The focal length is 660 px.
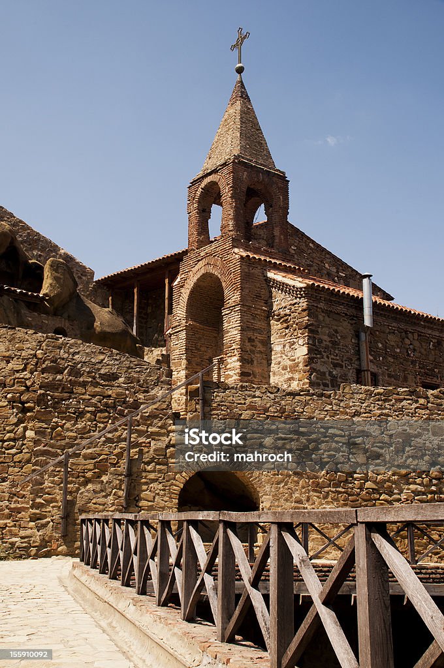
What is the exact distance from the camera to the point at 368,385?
17875 millimetres

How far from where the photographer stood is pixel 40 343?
11812 millimetres

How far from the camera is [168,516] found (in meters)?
5.09

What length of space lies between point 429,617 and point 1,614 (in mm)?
4556

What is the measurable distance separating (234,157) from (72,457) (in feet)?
40.5

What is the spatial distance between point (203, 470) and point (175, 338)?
8.76 metres

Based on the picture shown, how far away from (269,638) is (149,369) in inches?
375

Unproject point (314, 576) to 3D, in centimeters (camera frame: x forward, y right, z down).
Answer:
(296, 41, 109)

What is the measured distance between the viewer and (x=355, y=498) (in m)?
13.1

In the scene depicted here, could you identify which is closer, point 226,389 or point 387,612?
point 387,612

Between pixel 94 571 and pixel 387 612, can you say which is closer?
pixel 387 612

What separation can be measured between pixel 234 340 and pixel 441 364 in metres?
6.81

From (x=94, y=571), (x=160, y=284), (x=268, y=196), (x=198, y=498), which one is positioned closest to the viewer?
(x=94, y=571)

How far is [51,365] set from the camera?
11750 millimetres

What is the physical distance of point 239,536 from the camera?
40.8 ft

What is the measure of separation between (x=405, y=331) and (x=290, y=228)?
17.2 feet

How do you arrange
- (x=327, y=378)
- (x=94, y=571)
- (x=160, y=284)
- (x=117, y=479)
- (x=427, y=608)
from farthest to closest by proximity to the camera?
(x=160, y=284) > (x=327, y=378) > (x=117, y=479) > (x=94, y=571) > (x=427, y=608)

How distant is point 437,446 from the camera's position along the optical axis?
1398cm

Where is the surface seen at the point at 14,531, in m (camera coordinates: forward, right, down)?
(10.83, -3.42, 3.26)

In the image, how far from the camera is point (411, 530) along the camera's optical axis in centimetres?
1038

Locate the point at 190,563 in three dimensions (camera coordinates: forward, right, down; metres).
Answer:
(4.70, -0.22, 1.64)

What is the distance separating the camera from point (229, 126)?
2217 centimetres

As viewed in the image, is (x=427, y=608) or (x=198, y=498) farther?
(x=198, y=498)
